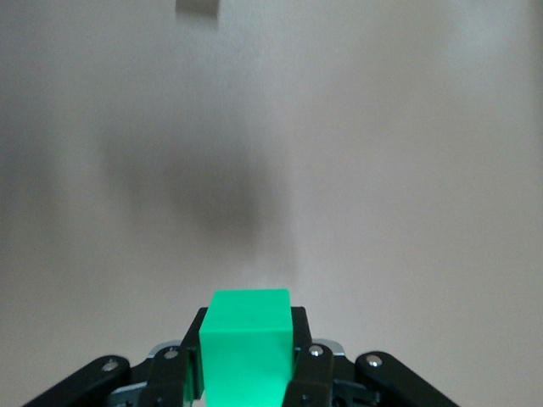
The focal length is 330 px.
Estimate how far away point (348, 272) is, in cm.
27.4
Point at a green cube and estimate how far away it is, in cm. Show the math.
Location: (246, 331)
Edges: (201, 349), (293, 347)
Apparent size = √((293 − 201)² + (349 − 347)²) = 92 px
True size ≈ 3.3 cm
Distance = focal length × true size / apparent size = 330 × 3.3 / 92 = 11.8 cm
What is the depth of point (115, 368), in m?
0.11
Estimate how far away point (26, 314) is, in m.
0.24
